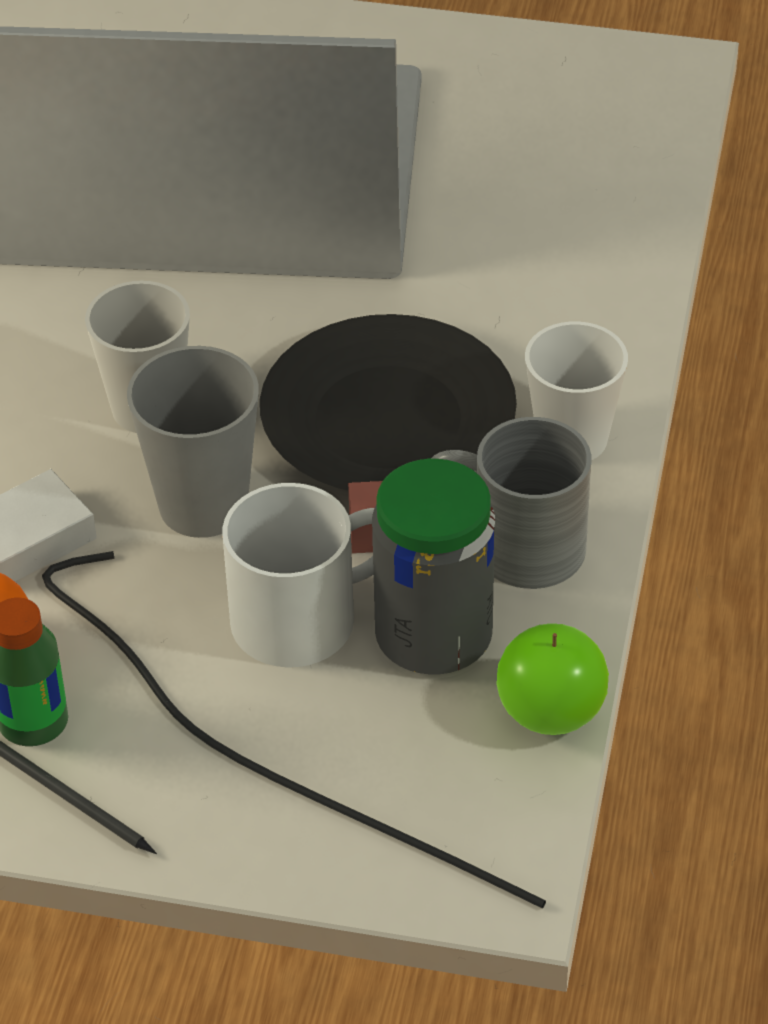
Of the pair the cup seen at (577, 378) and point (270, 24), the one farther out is point (270, 24).
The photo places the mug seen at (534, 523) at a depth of 1.70 m.
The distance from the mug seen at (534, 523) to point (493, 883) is 0.24 m.
